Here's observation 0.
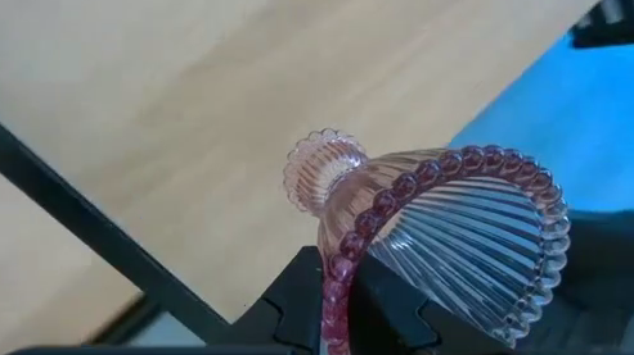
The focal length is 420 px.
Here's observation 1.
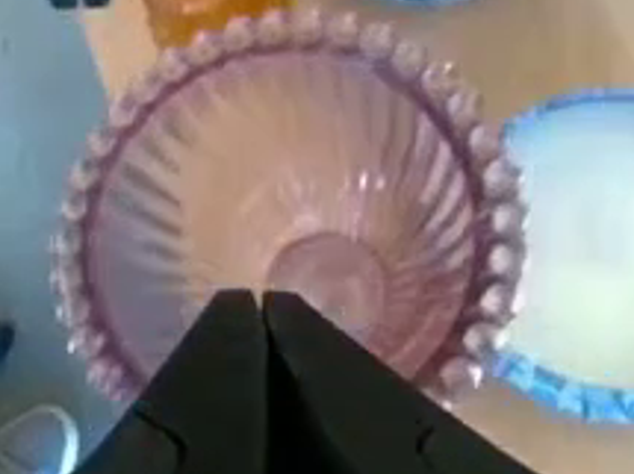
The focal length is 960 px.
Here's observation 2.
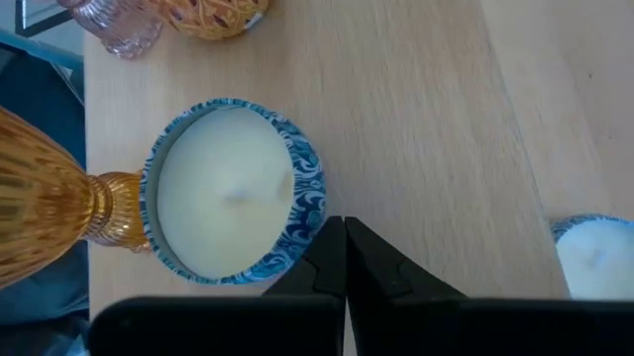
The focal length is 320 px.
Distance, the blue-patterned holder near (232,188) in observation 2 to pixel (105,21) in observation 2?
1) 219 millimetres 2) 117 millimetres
2
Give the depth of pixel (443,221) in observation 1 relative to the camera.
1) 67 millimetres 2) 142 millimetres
2
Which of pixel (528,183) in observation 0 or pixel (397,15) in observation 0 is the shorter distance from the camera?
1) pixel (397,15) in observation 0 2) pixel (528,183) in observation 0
2
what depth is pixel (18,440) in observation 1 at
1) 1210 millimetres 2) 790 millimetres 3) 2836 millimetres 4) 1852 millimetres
1
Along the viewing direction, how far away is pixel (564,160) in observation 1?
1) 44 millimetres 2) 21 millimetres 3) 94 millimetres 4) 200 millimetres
4
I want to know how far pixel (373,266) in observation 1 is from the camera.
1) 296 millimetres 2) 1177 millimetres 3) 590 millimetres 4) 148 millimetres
4
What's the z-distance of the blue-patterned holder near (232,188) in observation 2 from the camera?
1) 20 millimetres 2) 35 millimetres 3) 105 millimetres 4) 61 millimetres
3
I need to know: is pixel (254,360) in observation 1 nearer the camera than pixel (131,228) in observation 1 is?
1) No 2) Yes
2
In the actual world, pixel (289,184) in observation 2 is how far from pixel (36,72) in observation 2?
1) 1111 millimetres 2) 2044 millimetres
1
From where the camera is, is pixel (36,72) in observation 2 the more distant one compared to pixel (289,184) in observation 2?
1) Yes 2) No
1
